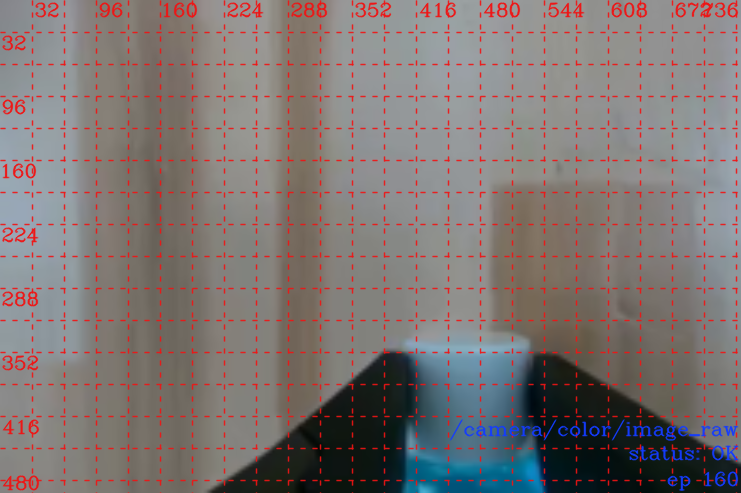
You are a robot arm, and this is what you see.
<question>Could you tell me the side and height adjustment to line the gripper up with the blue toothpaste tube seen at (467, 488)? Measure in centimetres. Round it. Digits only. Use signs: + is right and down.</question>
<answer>(+0, +2)</answer>
